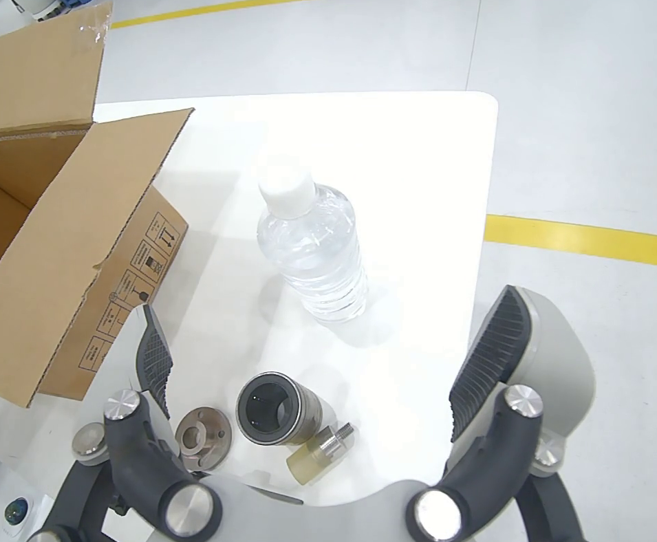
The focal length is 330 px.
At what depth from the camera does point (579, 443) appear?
747 millimetres

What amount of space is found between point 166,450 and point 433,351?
0.849 feet

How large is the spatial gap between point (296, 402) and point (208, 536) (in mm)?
185

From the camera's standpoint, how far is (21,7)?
2.519m

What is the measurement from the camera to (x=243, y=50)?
1745 millimetres

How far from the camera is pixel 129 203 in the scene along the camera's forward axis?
0.210 meters

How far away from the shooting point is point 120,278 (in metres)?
0.336

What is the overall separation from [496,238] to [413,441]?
34.39 inches

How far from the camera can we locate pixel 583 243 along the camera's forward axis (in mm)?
936

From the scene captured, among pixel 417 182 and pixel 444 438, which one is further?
pixel 417 182

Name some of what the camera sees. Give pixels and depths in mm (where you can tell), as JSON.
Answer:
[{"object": "flange", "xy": [202, 434], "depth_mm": 286}, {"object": "small fitting", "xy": [324, 448], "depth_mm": 260}, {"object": "bottle", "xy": [312, 253], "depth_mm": 208}, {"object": "cylinder", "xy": [276, 408]}]

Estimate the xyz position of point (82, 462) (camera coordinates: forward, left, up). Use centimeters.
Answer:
(7.1, 5.5, -4.3)

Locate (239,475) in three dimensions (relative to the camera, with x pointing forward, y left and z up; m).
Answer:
(0.281, 0.076, -0.176)

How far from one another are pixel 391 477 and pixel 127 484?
246mm

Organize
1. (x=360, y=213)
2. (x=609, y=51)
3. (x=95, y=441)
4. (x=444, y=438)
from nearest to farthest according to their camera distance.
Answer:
1. (x=95, y=441)
2. (x=444, y=438)
3. (x=360, y=213)
4. (x=609, y=51)

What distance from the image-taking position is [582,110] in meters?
1.131

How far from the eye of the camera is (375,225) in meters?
0.362

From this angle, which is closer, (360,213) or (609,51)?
(360,213)
